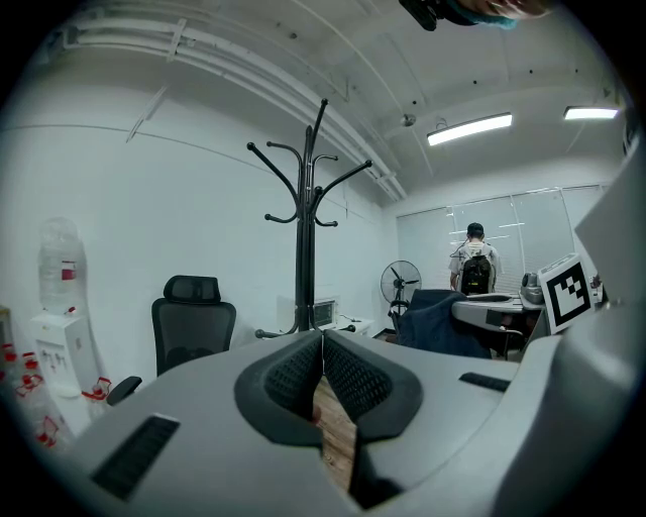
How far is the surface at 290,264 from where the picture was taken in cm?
About 154.5 cm from the camera.

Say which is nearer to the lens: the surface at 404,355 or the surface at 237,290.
The surface at 404,355 is closer to the camera.

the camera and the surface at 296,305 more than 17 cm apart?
yes

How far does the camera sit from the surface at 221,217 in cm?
Close to 110.8 cm.

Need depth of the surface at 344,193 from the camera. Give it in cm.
The camera is 244.5 cm from the surface at 344,193.

